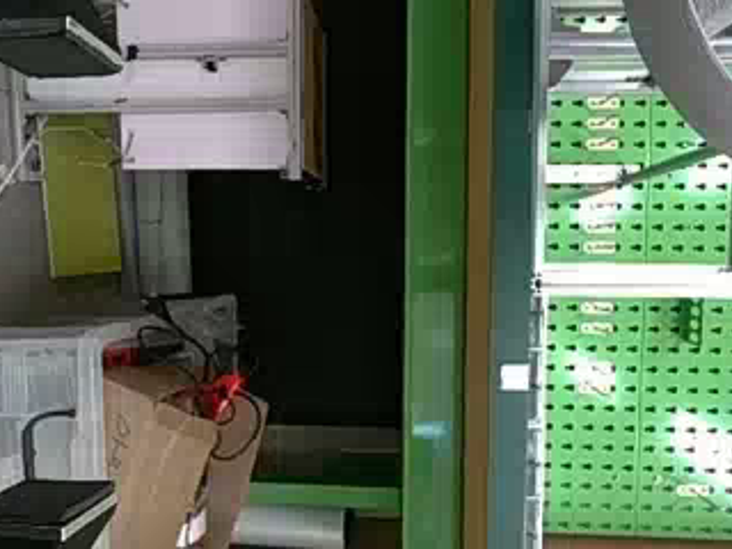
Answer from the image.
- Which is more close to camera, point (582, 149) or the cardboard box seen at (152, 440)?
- The cardboard box seen at (152, 440) is closest.
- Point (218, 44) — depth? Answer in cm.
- Depth: 88.0 cm.
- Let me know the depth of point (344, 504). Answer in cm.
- I'd say 106.4 cm.
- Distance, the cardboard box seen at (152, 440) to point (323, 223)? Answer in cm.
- I get 71.6 cm.
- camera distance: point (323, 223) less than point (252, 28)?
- Nope
